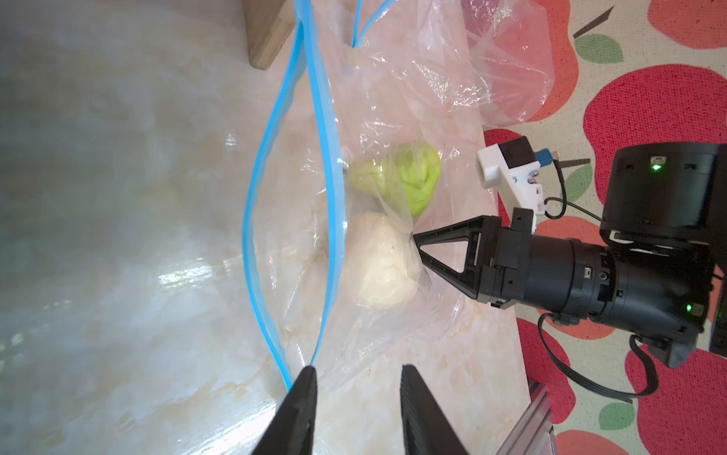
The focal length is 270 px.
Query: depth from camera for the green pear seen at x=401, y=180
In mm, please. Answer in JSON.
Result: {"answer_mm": 235}
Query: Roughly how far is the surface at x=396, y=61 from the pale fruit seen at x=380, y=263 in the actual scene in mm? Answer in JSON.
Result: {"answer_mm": 258}
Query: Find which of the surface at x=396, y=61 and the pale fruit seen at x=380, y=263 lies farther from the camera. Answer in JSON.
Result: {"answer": "surface at x=396, y=61"}
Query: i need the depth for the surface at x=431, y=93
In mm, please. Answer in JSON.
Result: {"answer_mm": 374}
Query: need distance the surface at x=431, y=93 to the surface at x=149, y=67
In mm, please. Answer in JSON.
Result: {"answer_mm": 316}
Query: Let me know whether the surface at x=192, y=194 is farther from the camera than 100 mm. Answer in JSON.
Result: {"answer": true}
